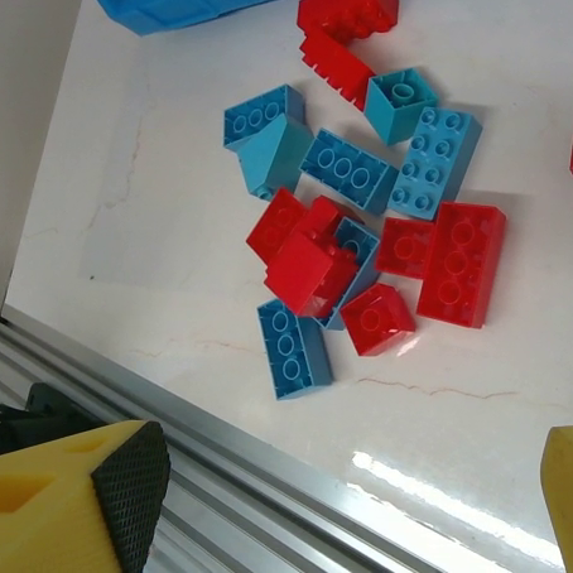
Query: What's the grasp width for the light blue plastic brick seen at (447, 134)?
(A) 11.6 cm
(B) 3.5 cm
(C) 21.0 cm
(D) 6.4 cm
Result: (B) 3.5 cm
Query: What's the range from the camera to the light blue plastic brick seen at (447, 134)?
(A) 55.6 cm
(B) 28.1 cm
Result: (B) 28.1 cm
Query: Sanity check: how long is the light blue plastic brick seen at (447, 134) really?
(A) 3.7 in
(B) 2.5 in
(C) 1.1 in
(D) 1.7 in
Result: (B) 2.5 in
